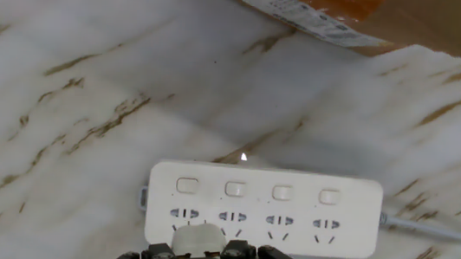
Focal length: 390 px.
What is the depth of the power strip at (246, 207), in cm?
34.8
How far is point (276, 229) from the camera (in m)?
0.34
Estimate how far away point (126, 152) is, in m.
0.35
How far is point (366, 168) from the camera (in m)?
0.38
